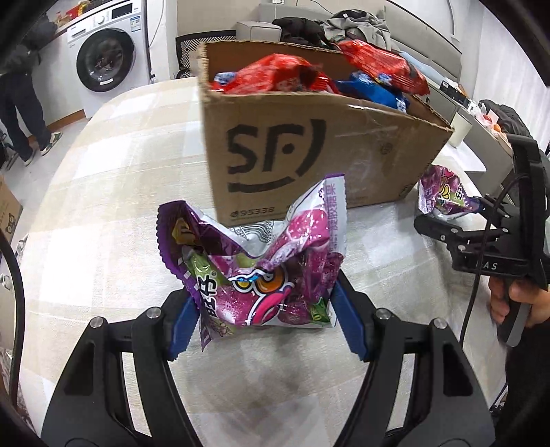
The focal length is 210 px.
Q: Let me check the distance from the point at (224, 367) to the point at (287, 320). [centimetres]
A: I get 7.5 cm.
Q: does the point at (287, 320) sit further than 4.9 cm away from the lens
A: Yes.
Q: Which sits in front relative to the camera, the point at (191, 58) or the point at (133, 165)?
A: That would be the point at (133, 165).
Q: How distant is the point at (191, 58) from the point at (133, 165)? [centimetres]
A: Just about 194.3 cm.
Q: How far away does the point at (93, 250) sit from the point where this was shot? [centimetres]
A: About 15.9 cm.
Q: Please report the distance between the lens and the point at (113, 235). [centimetres]
A: I'd say 17.1 cm.
